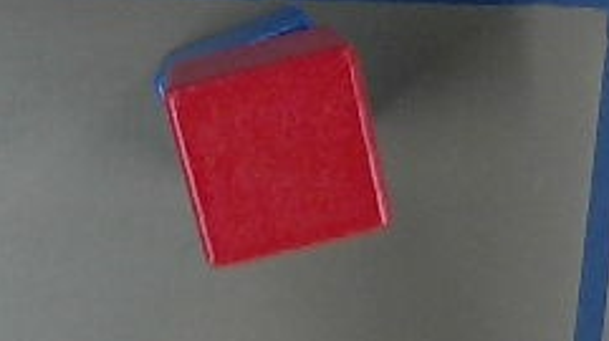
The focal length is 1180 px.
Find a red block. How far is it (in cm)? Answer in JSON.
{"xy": [269, 114], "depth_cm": 31.6}
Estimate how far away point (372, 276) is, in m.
0.407
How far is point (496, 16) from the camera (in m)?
0.385
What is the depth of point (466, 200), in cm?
40.1
